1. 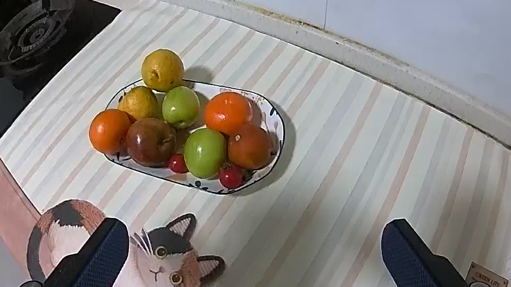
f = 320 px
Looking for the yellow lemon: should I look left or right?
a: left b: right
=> a
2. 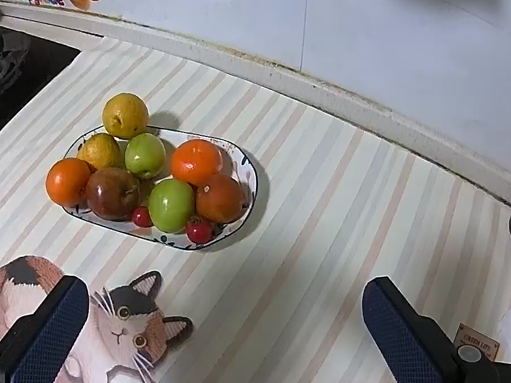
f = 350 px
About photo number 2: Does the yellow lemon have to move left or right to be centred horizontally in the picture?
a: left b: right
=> b
